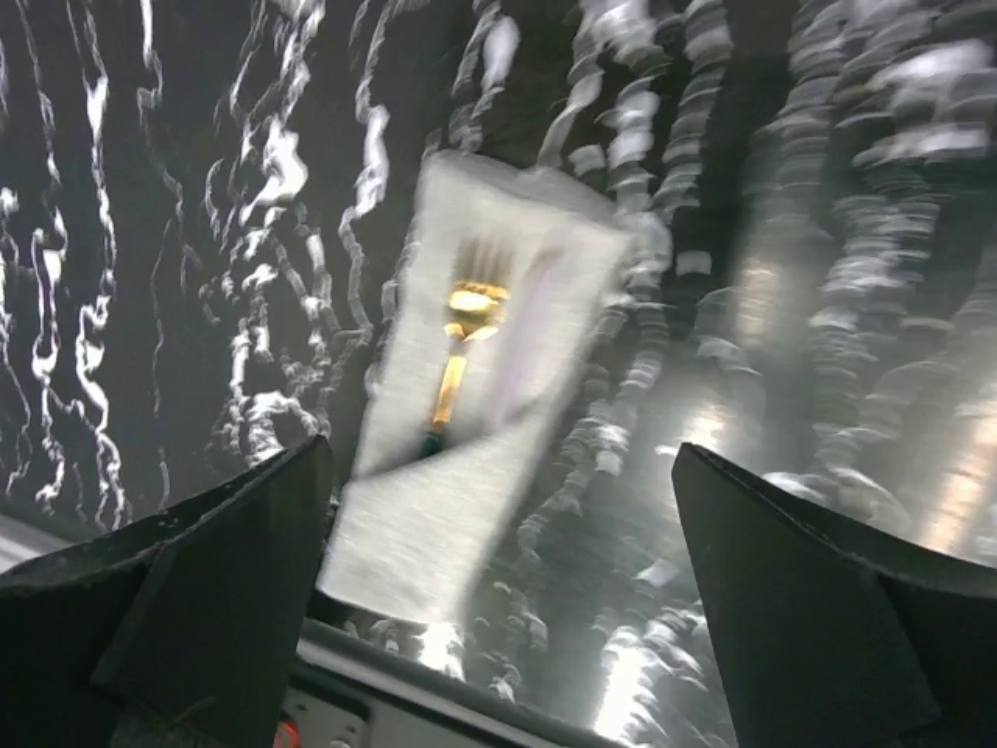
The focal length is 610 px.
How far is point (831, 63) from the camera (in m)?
0.251
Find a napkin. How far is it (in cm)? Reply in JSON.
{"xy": [421, 522], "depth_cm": 33.3}
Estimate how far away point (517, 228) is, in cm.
27.7
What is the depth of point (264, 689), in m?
0.111
